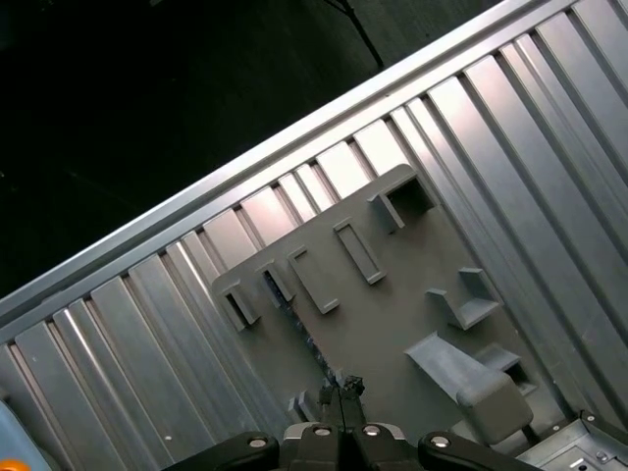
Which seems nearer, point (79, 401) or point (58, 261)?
point (79, 401)

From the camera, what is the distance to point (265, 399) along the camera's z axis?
1.123 feet

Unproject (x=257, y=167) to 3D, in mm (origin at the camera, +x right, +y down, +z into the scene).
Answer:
(-50, -67, 354)

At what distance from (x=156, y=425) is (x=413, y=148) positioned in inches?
13.32

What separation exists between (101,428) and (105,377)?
4.5 cm

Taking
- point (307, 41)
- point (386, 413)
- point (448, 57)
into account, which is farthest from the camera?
point (307, 41)

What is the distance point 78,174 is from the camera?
47.13 inches

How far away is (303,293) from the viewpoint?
34.0cm

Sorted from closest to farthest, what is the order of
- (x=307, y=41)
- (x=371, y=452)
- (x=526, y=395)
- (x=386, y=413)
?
(x=371, y=452), (x=526, y=395), (x=386, y=413), (x=307, y=41)

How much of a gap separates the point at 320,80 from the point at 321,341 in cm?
102.3

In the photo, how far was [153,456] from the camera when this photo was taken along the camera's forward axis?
0.342 metres

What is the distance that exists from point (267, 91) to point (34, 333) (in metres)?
1.004

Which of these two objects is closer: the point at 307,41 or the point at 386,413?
the point at 386,413

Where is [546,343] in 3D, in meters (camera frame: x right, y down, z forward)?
(0.208, 0.092, 0.342)

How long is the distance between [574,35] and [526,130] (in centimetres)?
10.1

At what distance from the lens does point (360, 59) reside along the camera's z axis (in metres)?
1.184

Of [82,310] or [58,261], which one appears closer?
[82,310]

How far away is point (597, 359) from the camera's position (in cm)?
34.1

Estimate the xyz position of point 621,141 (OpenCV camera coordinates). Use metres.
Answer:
(0.281, -0.090, 0.349)

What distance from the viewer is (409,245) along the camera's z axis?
342 mm

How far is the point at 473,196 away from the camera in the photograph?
34.9cm

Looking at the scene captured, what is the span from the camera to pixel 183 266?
13.81 inches

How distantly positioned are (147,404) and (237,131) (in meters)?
0.967
